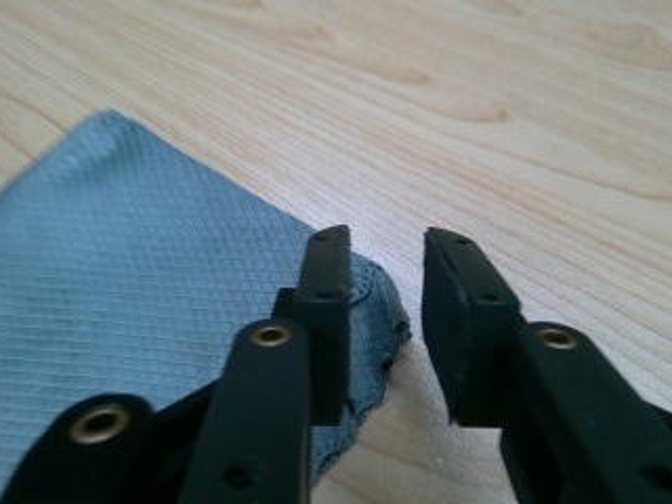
[INFO] the point at (458, 55) distance from lens: 180mm
[INFO] depth to the cloth seen at (116, 316): 133mm
[INFO] measured depth of the point at (110, 133): 154mm
[INFO] shallower of the point at (124, 85) and the point at (332, 381): the point at (332, 381)
[INFO] real distance the point at (332, 381) to the cloth seen at (116, 316): 85mm
[INFO] the point at (318, 26) depth (from camera): 192mm
[INFO] the point at (284, 137) z-depth: 163mm
[INFO] sensor-to-point at (515, 206) distance: 145mm
